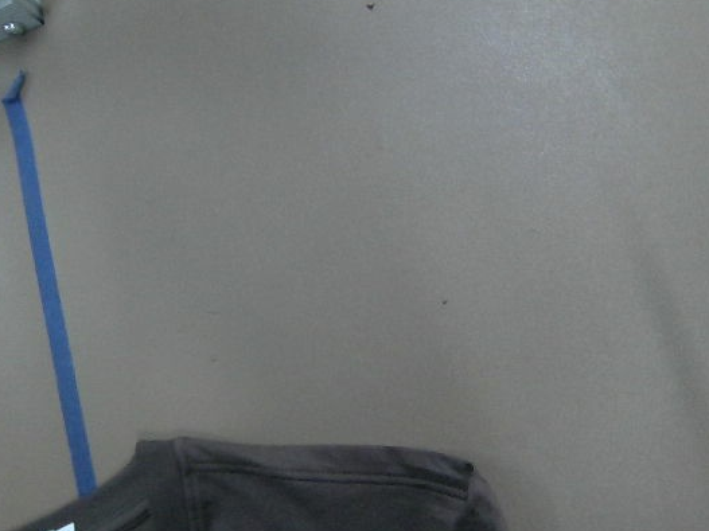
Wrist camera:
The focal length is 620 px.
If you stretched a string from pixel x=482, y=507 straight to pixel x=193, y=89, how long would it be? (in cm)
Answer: ~23.0 cm.
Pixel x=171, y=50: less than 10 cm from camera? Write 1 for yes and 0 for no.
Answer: 0
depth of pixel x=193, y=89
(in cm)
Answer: ~30.3 cm.
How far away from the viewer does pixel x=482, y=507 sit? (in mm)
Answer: ~247 mm.
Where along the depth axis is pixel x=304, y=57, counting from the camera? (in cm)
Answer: ~29.3 cm.
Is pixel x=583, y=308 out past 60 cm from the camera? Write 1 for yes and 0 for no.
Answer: 0
